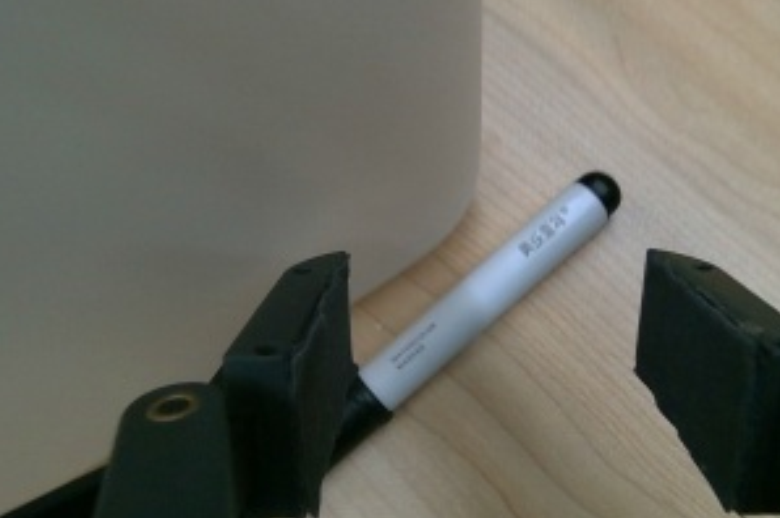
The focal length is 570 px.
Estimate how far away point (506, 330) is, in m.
0.163
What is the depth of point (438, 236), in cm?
16.2
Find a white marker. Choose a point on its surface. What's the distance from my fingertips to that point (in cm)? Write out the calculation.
Where the fingertips would meet: pixel (491, 295), depth ≈ 11.2 cm
White marker: pixel (571, 218), depth ≈ 15.7 cm
Forward = object depth − fingertip depth = 15.7 − 11.2 = 4.5 cm
Right of the fingertips ≈ 2.6 cm
Down from the fingertips ≈ -1.8 cm
Distance = √(forward² + right² + down²) = √(4.5² + 2.6² + (-1.8)²) = 5.5 cm
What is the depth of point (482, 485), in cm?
15.1
